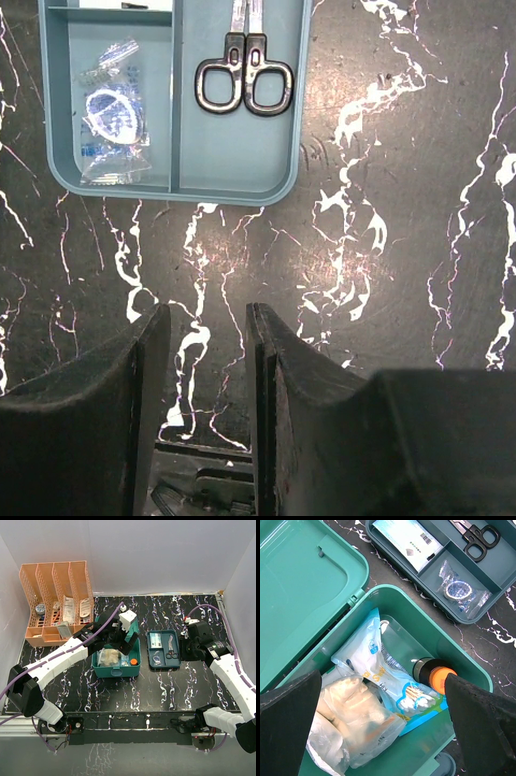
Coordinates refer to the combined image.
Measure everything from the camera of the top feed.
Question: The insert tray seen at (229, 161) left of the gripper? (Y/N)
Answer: N

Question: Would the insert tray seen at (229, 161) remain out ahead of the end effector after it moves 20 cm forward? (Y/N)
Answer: N

